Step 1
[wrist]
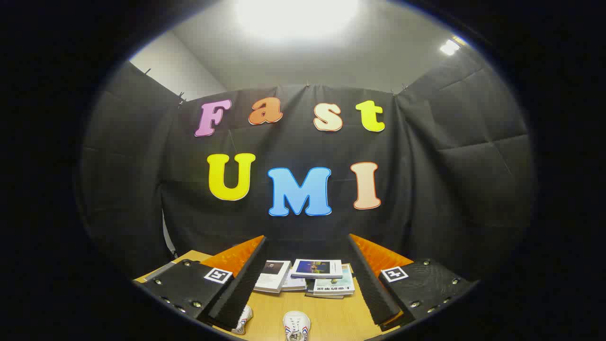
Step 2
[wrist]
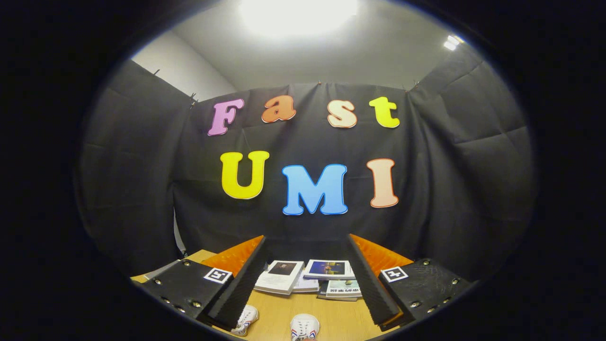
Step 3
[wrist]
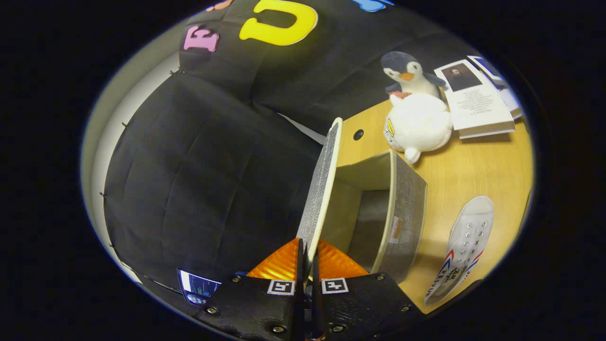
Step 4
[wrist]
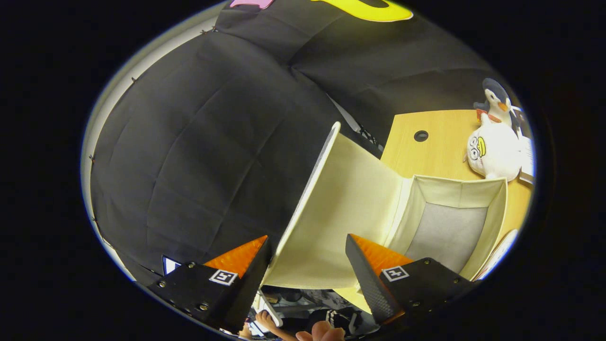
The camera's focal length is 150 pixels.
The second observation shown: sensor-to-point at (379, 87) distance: 96.7 centimeters
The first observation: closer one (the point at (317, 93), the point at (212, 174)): the point at (212, 174)
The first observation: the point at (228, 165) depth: 88.3 centimeters
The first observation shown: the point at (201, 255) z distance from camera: 71.3 centimeters
